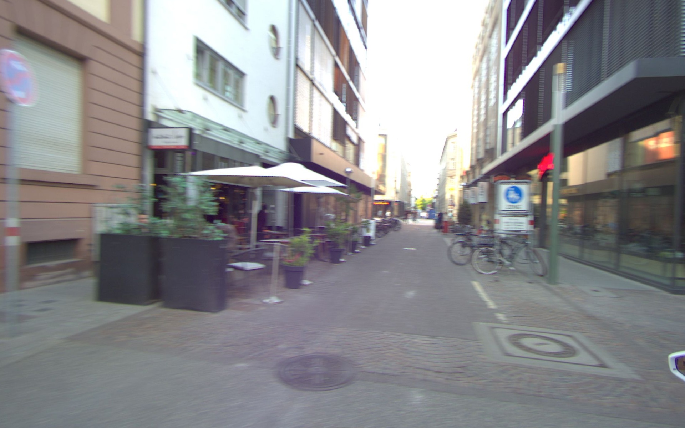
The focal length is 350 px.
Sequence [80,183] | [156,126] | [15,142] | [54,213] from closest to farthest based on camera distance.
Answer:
[15,142]
[54,213]
[80,183]
[156,126]

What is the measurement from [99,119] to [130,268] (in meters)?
3.66

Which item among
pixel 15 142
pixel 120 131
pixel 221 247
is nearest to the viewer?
pixel 221 247

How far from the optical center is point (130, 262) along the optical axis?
5.15 metres

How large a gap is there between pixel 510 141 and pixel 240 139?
15.0m

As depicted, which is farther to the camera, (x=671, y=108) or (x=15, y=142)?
(x=671, y=108)

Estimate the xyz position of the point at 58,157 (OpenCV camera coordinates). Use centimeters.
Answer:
(-528, -105, 648)

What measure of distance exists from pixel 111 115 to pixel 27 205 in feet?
8.00

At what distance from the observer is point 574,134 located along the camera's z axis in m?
11.4

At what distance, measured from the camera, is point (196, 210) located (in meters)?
4.91

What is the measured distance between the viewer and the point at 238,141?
12335mm

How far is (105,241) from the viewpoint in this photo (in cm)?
515

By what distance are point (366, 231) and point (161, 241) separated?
12272 mm

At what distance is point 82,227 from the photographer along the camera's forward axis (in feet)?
22.0

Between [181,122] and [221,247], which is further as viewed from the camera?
[181,122]

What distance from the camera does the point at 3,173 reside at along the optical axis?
5.37 meters

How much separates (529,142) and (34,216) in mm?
14166

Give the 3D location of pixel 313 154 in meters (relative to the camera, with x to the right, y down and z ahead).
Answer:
(-1.50, -2.81, 16.60)

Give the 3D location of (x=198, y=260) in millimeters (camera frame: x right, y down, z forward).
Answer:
(-2061, 590, 4927)

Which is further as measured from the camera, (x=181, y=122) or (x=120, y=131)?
(x=181, y=122)

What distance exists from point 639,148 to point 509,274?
23.9 feet

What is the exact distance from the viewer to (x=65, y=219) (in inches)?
251

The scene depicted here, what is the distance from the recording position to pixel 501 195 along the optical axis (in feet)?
25.6
